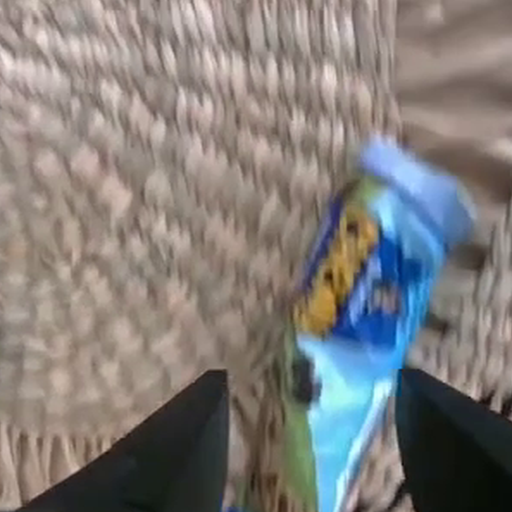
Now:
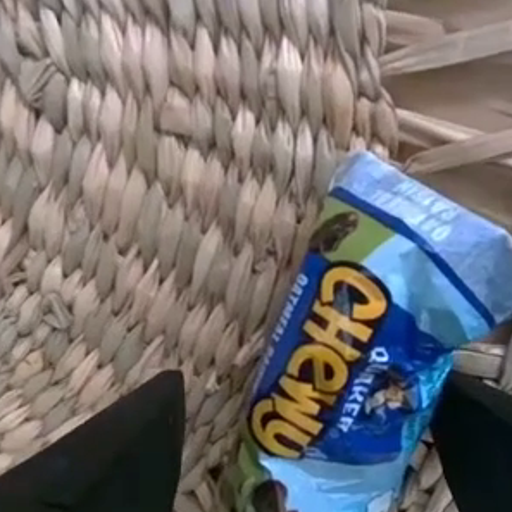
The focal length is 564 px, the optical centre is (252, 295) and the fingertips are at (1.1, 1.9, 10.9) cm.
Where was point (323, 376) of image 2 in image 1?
[337, 283]
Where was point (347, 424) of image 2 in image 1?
[355, 318]
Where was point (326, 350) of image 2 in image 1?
[340, 266]
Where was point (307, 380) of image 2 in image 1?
[328, 285]
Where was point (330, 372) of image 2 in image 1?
[342, 279]
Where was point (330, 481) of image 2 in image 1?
[344, 360]
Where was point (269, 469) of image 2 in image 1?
[303, 350]
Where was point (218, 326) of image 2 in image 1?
[275, 264]
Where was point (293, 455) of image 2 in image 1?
[319, 339]
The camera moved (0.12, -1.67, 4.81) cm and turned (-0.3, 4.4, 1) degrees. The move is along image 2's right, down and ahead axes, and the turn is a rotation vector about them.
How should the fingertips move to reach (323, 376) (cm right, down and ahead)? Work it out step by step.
Match in image 1: (337, 283)
Lens distortion: small
Corrected for the turn = (337, 283) rotated by (0.3, -4.4, -1) degrees = (293, 279)
Shift in y = 279 - 376 = -97 px
Pixels from centre = 279 - 295 = -16 px
Depth = (focal length × move down - pixels from centre × move ahead) / shift = (564 × (-1.67) - (-16) × 4.81) / (-97) = (-941.88 - (-76.96)) / (-97) = -864.92 / (-97) = 8.9 cm
Right of the camera = (x - centre x) × depth / focal length = (323 - 252) × 8.9 / 564 = 1.1 cm
Down from the camera = (y - centre y) × depth / focal length = (376 - 295) × 8.9 / 564 = 1.3 cm
Offset = (right, down, depth) - fingertips = (1.1, 1.3, 8.9) - (1.1, 1.9, 10.9) = (0.0, -0.6, -2.0) cm
Is that point where the fingertips would close? maybe
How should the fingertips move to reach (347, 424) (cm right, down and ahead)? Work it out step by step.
Match in image 1: (355, 318)
Lens distortion: small
Corrected for the turn = (355, 318) rotated by (0.3, -4.4, -1) degrees = (311, 313)
Shift in y = 313 - 424 = -111 px
Pixels from centre = 313 - 295 = 18 px
Depth = (focal length × move down - pixels from centre × move ahead) / shift = (564 × (-1.67) - 18 × 4.81) / (-111) = (-941.88 - 86.58) / (-111) = -1028.46 / (-111) = 9.3 cm
Right of the camera = (x - centre x) × depth / focal length = (347 - 252) × 9.3 / 564 = 1.6 cm
Down from the camera = (y - centre y) × depth / focal length = (424 - 295) × 9.3 / 564 = 2.1 cm
Offset = (right, down, depth) - fingertips = (1.6, 2.1, 9.3) - (1.1, 1.9, 10.9) = (0.5, 0.2, -1.6) cm
Is that point where the fingertips would close? yes
